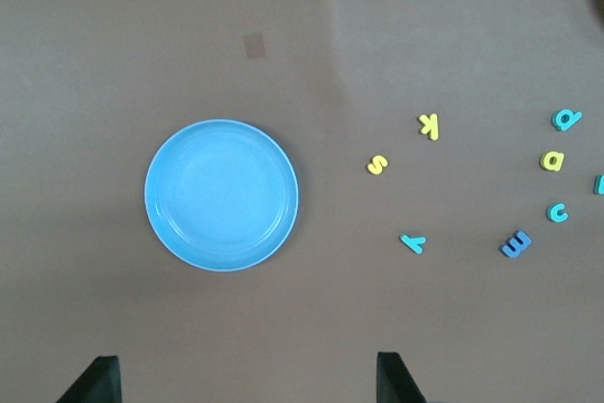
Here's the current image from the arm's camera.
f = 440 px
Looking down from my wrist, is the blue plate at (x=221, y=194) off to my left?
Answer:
yep
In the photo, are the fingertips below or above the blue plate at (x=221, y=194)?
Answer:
below
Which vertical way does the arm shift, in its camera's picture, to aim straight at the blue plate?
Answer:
up
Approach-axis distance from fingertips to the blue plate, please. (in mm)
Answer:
416 millimeters
